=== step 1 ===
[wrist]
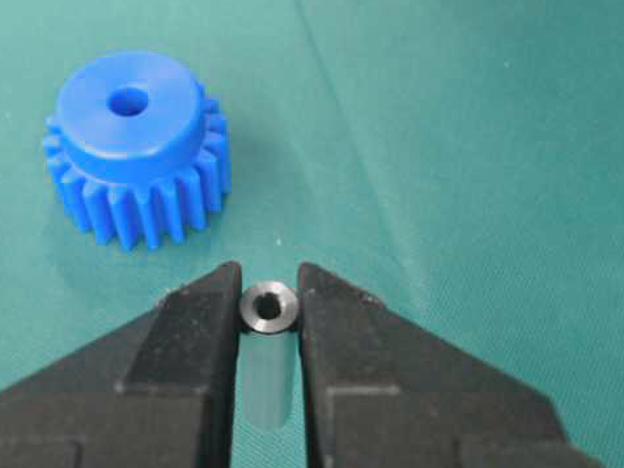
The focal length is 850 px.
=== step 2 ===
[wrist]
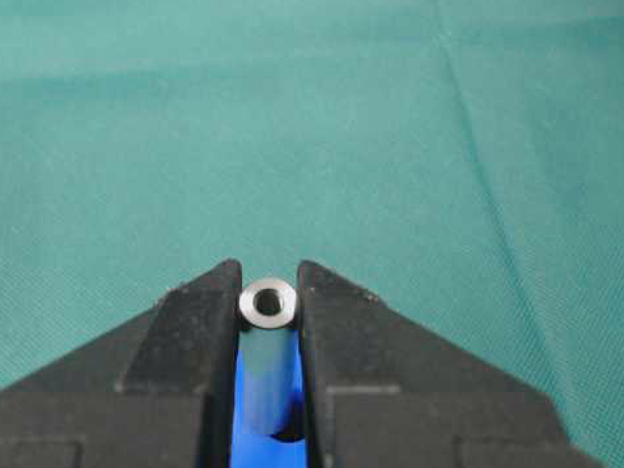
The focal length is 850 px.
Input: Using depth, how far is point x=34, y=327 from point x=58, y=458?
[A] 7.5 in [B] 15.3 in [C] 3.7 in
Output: [A]
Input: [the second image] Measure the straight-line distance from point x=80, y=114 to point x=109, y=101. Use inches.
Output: 0.5 in
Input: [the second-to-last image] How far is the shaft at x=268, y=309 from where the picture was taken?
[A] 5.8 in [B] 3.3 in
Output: [A]
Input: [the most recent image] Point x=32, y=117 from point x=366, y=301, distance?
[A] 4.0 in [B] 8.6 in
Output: [B]
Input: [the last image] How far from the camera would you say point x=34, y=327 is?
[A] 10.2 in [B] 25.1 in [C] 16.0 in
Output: [A]
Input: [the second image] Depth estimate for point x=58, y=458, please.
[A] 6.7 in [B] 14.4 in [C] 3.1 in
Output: [C]
